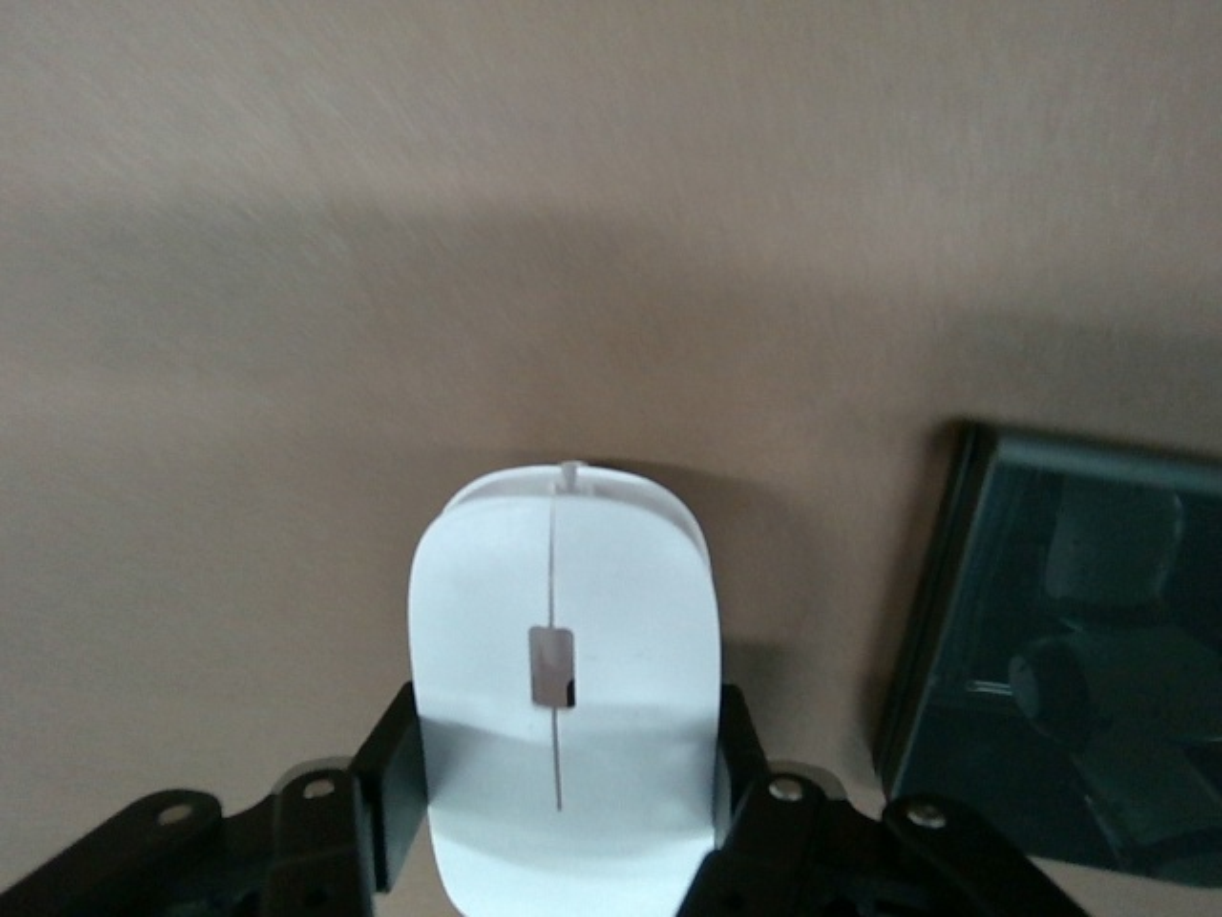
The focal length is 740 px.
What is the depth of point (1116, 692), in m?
0.138
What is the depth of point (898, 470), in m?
0.139
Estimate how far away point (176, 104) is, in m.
0.135
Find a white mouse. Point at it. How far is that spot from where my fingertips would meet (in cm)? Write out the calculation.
Where the fingertips would meet: pixel (570, 746), depth ≈ 16.4 cm
White mouse: pixel (566, 639), depth ≈ 13.2 cm
Ahead = object depth - fingertip depth = 13.2 - 16.4 = -3.2 cm
Right of the fingertips ≈ 0.1 cm
Down from the fingertips ≈ -3.2 cm
Distance = √(ahead² + right² + down²) = √((-3.2)² + 0.1² + (-3.2)²) = 4.5 cm
